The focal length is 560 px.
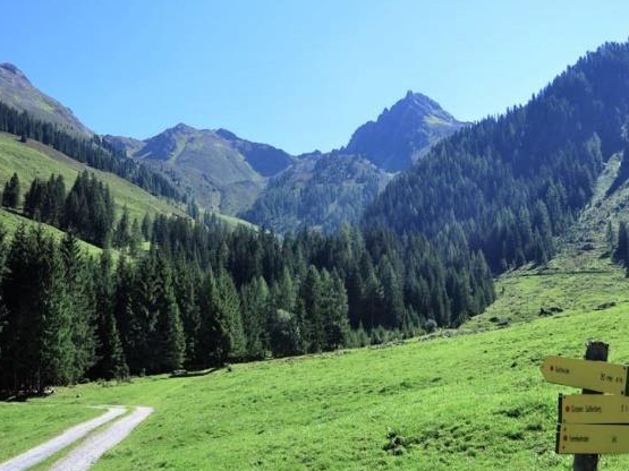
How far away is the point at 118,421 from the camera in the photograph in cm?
4326

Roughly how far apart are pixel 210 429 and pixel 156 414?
12.8 m

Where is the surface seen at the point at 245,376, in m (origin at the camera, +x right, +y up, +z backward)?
(-7.72, -15.75, -62.58)

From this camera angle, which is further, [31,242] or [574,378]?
[31,242]

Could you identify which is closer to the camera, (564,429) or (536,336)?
(564,429)

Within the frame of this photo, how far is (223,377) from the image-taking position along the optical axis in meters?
67.3

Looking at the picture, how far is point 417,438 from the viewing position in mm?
22303

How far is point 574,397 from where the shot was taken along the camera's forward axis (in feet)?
30.7

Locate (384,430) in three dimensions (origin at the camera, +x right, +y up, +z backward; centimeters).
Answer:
(300, -837, -2411)

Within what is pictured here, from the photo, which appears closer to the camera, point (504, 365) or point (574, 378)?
point (574, 378)

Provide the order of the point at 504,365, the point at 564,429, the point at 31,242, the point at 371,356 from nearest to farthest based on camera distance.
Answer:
the point at 564,429
the point at 504,365
the point at 371,356
the point at 31,242

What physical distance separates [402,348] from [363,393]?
25467mm

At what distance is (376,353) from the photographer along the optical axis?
59750 mm

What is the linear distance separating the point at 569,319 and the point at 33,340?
6350 centimetres

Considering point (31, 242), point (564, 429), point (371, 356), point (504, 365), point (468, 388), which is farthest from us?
point (31, 242)

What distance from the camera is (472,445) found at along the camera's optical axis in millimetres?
20359

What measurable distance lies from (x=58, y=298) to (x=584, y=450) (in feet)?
249

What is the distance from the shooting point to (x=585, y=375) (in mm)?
9719

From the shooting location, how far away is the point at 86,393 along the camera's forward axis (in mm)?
71735

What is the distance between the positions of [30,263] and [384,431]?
66388mm

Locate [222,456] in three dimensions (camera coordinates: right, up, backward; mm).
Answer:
(-4072, -9822, -24859)

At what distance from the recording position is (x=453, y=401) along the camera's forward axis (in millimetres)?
26611

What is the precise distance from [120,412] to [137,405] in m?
5.84
